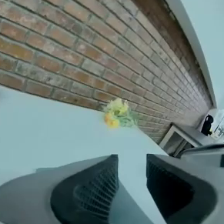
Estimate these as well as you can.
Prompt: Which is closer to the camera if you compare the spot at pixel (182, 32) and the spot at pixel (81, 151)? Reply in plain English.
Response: the spot at pixel (81, 151)

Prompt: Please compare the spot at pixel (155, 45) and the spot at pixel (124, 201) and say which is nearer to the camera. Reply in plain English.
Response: The spot at pixel (124, 201) is nearer the lens.

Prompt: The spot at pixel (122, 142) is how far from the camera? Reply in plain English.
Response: Roughly 40.2 cm from the viewpoint.

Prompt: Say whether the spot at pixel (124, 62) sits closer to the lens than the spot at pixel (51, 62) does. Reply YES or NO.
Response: NO

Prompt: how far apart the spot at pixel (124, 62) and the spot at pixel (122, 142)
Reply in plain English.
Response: My estimate is 41.8 cm.

